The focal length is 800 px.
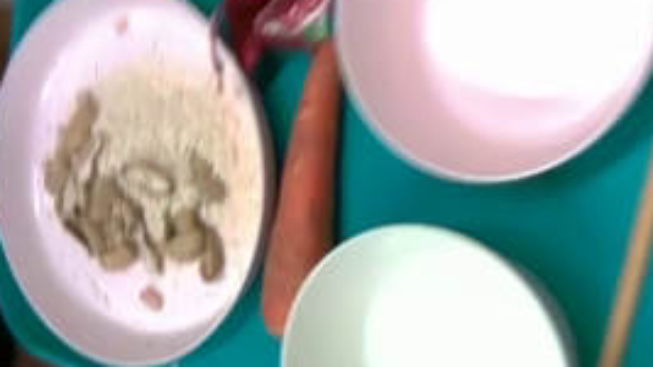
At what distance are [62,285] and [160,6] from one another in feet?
0.52

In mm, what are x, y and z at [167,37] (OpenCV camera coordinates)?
(-74, -69, 405)

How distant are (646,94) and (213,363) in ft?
0.80

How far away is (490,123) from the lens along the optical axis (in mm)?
304

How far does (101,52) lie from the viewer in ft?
1.42

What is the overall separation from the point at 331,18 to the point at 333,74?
2.6 cm

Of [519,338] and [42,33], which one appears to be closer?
[519,338]

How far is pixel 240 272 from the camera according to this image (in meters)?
0.38

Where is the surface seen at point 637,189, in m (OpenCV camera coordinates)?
(0.114, 0.002, 0.278)

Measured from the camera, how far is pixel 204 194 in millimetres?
382

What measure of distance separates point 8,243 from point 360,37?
25.3 cm

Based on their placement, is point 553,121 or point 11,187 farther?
point 11,187

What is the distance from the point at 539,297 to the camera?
10.40 inches

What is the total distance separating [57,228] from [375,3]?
0.23 meters

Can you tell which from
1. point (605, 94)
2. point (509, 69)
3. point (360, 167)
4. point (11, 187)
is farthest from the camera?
point (11, 187)

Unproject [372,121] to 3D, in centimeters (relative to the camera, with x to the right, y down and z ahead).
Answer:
(1.8, -2.2, 28.9)

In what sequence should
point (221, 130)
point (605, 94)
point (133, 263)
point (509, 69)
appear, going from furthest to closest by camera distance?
point (133, 263) → point (221, 130) → point (509, 69) → point (605, 94)

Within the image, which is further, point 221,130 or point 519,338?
point 221,130

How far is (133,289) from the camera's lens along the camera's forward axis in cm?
42.4

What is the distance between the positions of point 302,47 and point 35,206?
19.2cm

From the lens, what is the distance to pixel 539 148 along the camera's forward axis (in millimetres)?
285

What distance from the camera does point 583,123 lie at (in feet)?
0.93

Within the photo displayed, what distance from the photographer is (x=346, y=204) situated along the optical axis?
0.35 meters
